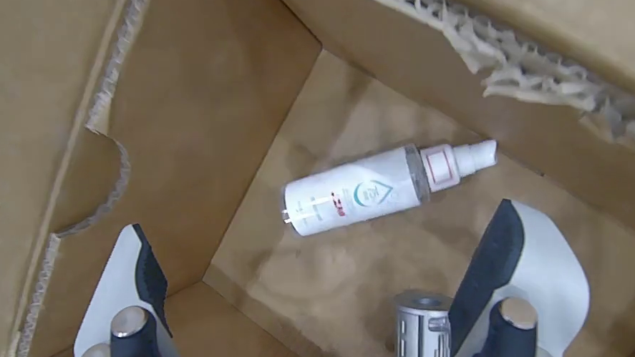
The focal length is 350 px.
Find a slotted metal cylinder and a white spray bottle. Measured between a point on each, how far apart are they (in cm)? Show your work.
Slotted metal cylinder: pixel (419, 350), depth ≈ 20.7 cm
White spray bottle: pixel (376, 190), depth ≈ 21.1 cm
Gap across the image ≈ 9.8 cm
Depth gap = 21.1 - 20.7 = 0.4 cm
Total distance = √(gap across the image² + depth gap²) = √(9.8² + 0.4²) = 9.8 cm
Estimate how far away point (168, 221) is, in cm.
20.4
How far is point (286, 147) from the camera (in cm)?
26.6
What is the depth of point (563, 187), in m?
0.213
